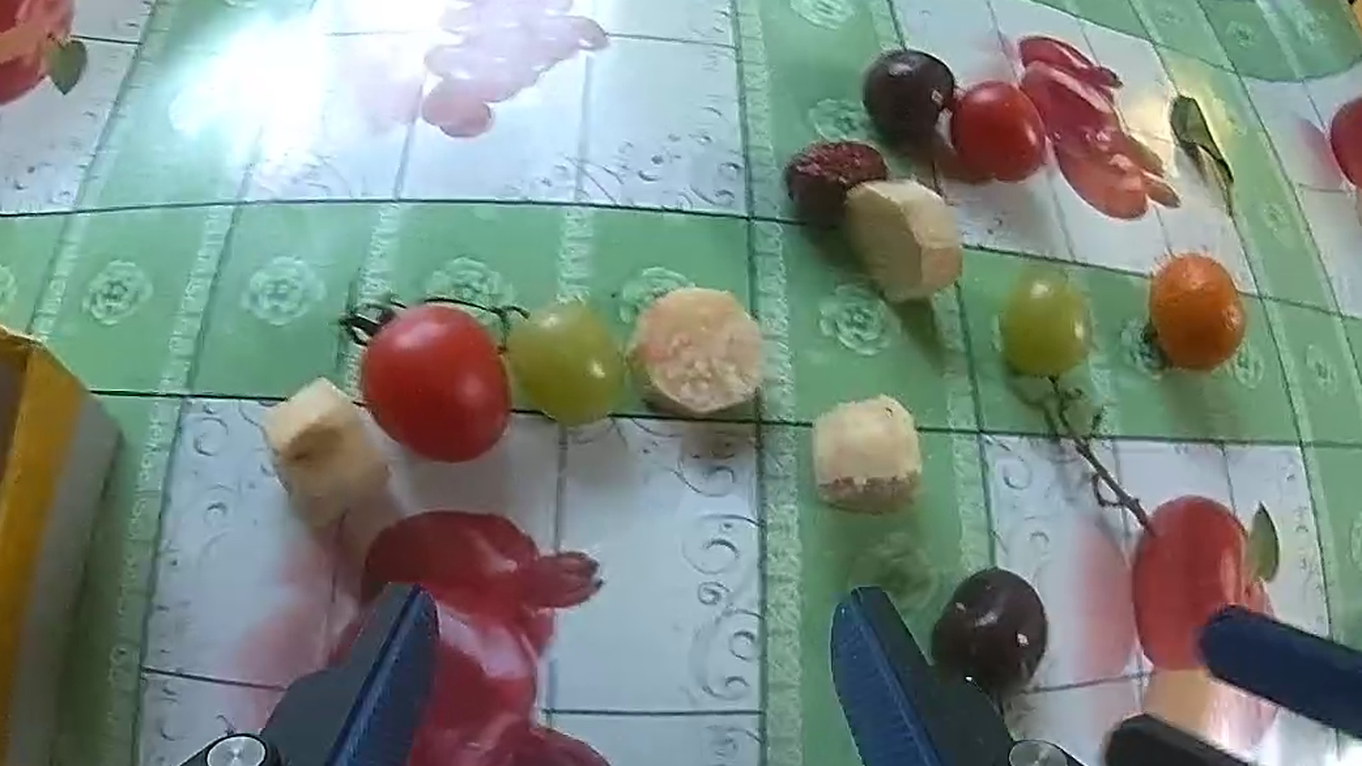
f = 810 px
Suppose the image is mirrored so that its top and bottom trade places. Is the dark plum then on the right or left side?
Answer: right
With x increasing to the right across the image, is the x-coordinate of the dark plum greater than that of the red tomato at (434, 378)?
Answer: yes
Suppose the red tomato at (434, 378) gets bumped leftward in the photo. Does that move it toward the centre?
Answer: no
